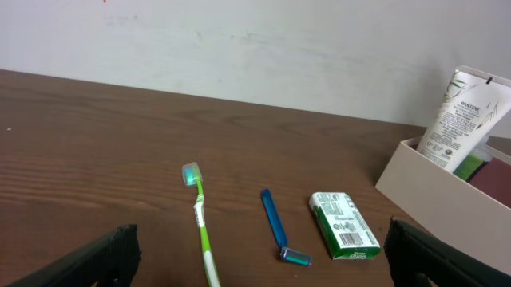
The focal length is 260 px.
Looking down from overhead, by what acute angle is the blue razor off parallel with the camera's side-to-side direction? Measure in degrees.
65

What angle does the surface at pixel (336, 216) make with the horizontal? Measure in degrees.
1

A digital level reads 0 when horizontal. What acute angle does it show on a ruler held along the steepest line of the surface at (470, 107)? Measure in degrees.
89

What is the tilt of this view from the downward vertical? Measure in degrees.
59

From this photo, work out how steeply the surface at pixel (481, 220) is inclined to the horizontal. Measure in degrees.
87

